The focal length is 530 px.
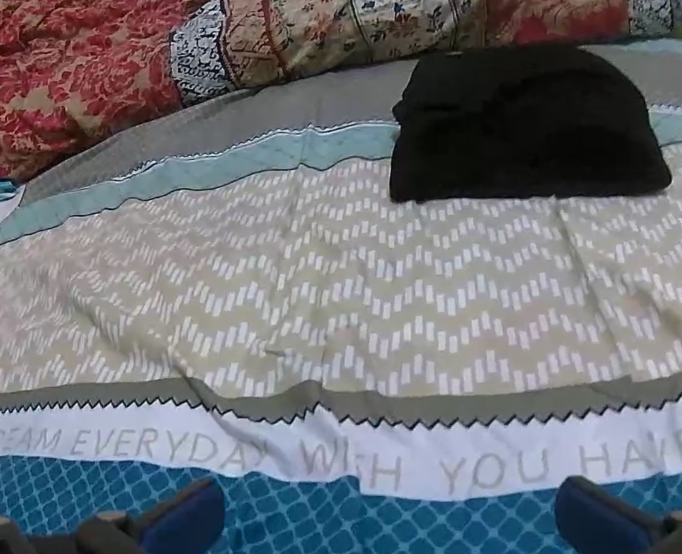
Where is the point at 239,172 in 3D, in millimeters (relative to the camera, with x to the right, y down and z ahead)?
(-101, -105, 511)

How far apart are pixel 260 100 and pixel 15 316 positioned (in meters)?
0.394

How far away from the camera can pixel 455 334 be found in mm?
294

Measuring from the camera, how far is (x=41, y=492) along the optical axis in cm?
25.2

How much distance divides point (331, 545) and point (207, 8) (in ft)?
2.695

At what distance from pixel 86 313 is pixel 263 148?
25.8cm

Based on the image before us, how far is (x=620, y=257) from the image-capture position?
0.308 m

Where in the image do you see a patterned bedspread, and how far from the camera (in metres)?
(455, 553), 0.192 metres

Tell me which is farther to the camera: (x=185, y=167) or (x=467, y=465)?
(x=185, y=167)

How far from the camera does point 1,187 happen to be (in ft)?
2.255

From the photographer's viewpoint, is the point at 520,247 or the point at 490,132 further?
the point at 490,132

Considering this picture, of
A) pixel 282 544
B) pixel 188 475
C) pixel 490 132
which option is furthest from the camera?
pixel 490 132

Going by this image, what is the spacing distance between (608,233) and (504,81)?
0.170 m

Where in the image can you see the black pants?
(526,129)

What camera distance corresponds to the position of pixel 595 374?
243 millimetres

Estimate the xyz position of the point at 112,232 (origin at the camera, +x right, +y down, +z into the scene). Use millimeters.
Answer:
(-219, -48, 473)

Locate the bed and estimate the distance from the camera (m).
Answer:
(384, 313), 0.319 m

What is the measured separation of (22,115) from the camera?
69.4 centimetres

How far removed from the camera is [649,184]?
1.147 feet

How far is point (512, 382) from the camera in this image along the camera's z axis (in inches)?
10.09
